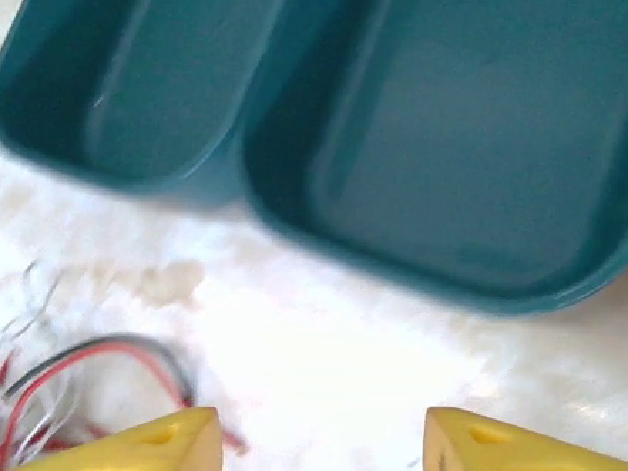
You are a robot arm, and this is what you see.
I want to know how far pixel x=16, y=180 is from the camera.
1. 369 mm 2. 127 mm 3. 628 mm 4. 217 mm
1. 369 mm

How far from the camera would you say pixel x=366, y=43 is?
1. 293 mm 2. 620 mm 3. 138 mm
1. 293 mm

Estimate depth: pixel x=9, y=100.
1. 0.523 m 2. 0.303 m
2. 0.303 m

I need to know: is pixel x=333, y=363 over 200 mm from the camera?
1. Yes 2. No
1. Yes

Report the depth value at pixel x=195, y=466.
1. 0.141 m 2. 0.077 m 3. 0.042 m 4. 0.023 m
2. 0.077 m

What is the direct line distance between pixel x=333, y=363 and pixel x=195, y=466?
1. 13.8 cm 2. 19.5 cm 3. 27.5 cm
2. 19.5 cm

